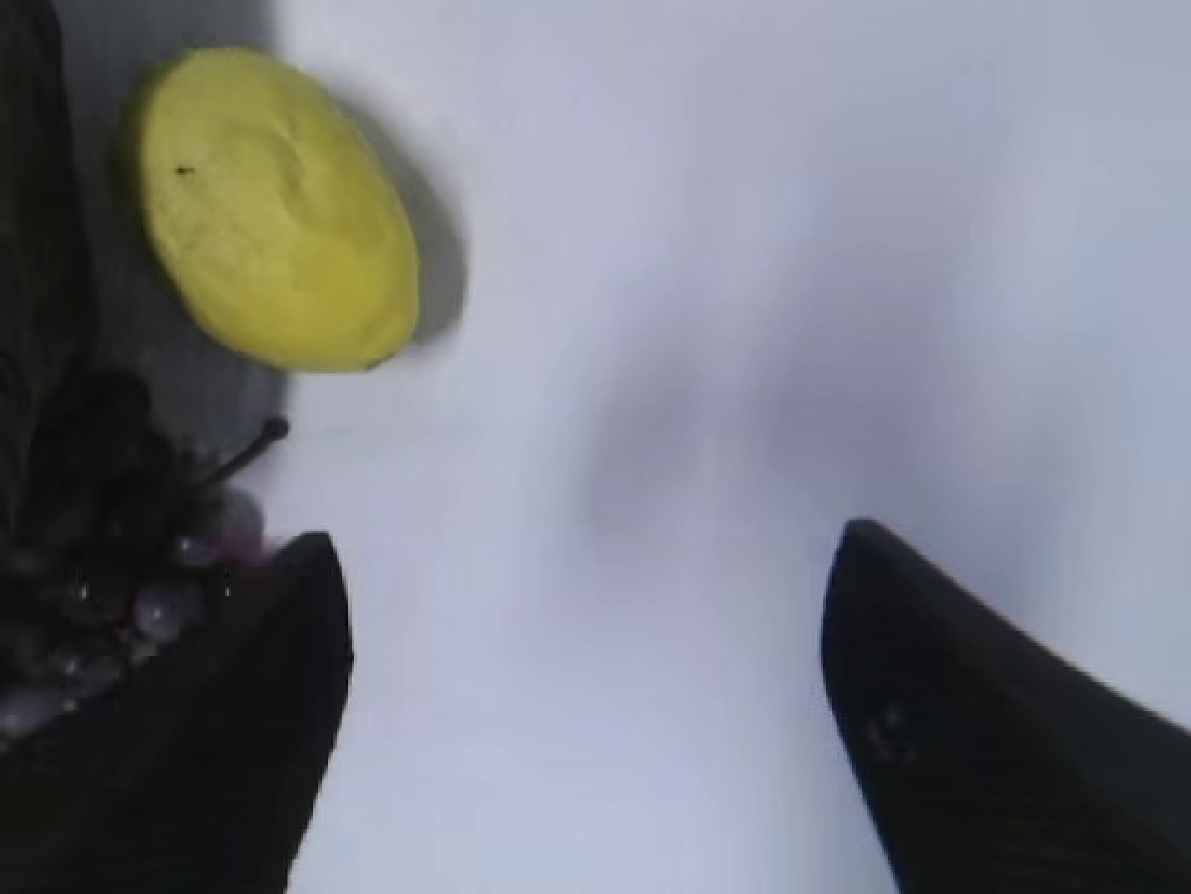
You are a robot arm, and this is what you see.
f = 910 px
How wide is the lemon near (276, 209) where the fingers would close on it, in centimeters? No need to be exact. 5 cm
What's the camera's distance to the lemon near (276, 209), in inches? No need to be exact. 8 in
